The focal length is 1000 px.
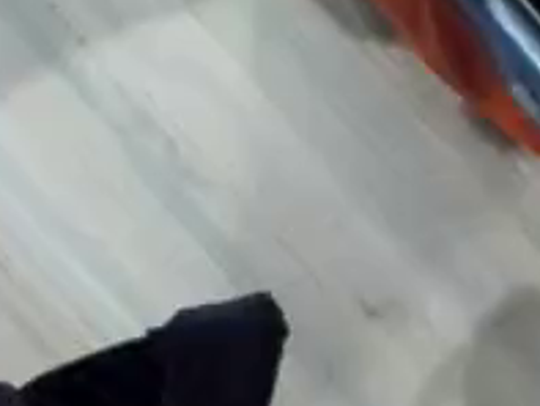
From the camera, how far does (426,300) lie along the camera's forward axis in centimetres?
43.4

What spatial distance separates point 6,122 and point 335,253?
0.557 feet

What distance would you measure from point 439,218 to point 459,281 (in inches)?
1.13

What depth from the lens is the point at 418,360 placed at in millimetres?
435

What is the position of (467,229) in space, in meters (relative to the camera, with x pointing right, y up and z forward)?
(0.084, -0.011, 0.427)

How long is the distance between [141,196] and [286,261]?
2.96 inches

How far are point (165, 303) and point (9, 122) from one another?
0.113m

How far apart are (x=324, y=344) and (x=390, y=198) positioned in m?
0.071

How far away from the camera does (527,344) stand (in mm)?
417

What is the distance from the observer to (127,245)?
1.595ft

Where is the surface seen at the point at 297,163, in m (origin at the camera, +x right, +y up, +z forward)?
(0.013, 0.018, 0.456)

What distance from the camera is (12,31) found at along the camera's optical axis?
20.01 inches

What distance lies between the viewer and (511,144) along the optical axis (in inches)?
16.55

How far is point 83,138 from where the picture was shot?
0.495 metres

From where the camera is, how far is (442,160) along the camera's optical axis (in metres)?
0.432

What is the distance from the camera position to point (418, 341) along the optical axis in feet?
1.426

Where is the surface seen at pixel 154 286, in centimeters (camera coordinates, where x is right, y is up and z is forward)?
(-5.0, -3.9, 48.1)

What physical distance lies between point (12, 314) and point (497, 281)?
9.07 inches
